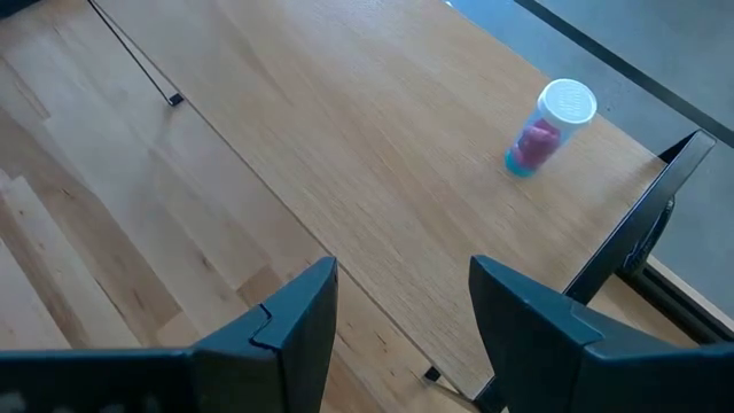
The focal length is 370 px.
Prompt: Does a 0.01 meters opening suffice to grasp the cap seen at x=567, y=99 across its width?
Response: No.

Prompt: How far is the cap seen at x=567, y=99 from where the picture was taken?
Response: 0.182 meters.

